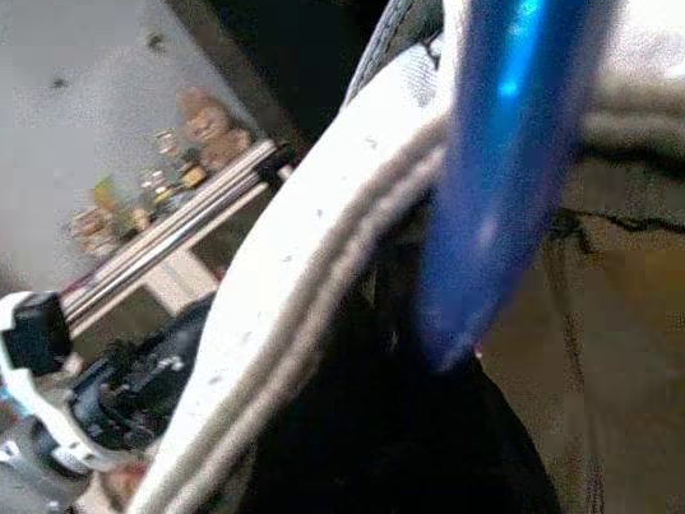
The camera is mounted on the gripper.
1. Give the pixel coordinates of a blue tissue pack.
There isn't a blue tissue pack in this view.
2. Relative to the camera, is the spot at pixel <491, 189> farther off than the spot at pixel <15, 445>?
No.
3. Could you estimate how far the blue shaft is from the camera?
The distance from the camera to the blue shaft comes out to 5.8 centimeters.
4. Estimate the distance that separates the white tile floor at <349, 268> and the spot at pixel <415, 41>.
I can't see the white tile floor here.
